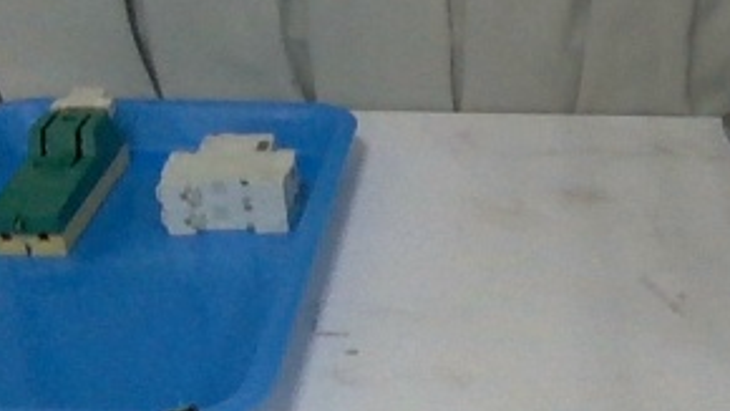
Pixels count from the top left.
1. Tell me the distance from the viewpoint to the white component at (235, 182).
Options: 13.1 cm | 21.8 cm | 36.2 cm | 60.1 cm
60.1 cm
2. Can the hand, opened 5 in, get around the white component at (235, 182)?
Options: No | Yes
Yes
